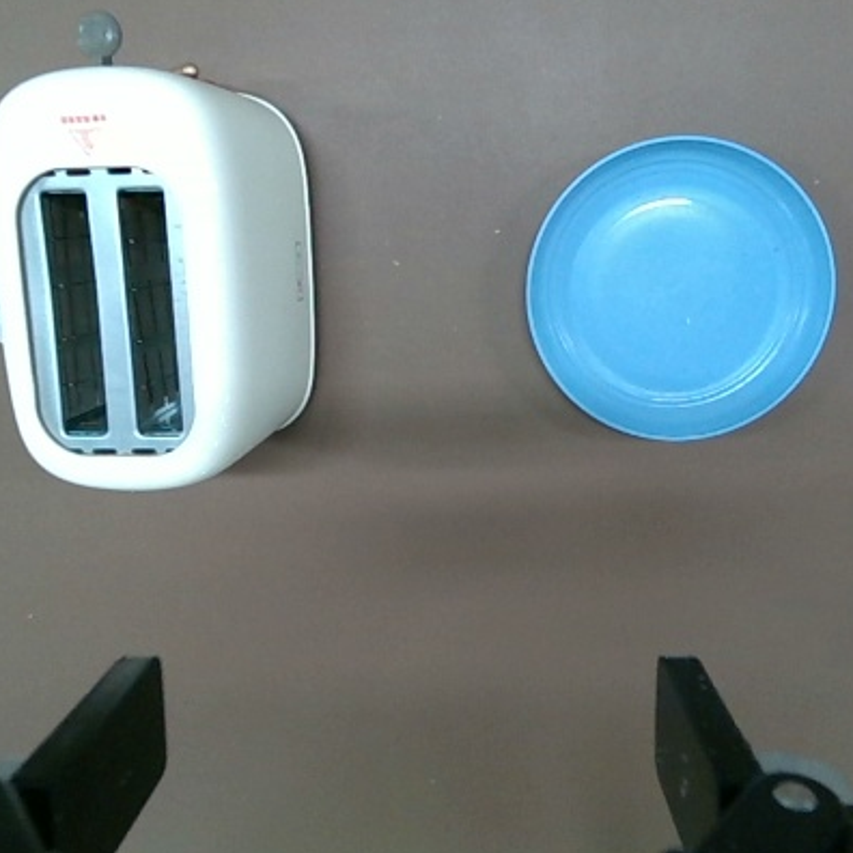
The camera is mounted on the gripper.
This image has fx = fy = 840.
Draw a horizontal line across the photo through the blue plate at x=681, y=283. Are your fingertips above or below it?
below
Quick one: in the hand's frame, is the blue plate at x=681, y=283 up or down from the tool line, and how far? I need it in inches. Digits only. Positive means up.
3.1
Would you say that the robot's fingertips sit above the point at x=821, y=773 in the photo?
yes
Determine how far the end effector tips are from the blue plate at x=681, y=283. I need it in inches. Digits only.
17.3
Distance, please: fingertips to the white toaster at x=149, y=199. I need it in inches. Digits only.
13.8
